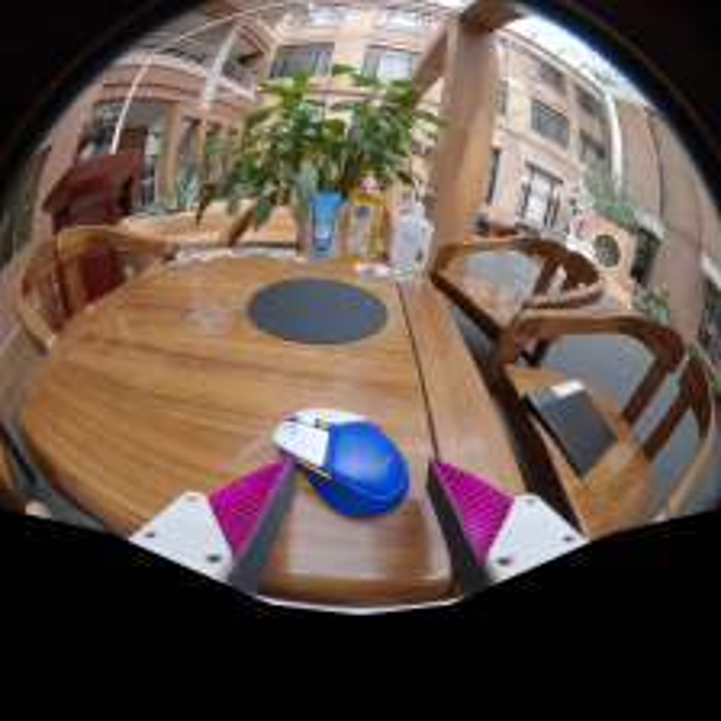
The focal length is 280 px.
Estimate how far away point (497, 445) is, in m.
0.242
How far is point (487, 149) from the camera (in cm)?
119.5
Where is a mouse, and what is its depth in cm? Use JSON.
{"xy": [346, 458], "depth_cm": 17.6}
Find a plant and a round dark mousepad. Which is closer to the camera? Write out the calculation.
Plant: at (291, 149), depth ≈ 78.6 cm
Round dark mousepad: at (300, 310), depth ≈ 39.6 cm
Depths: 39.6 < 78.6
Closer: round dark mousepad
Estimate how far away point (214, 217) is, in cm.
186.8
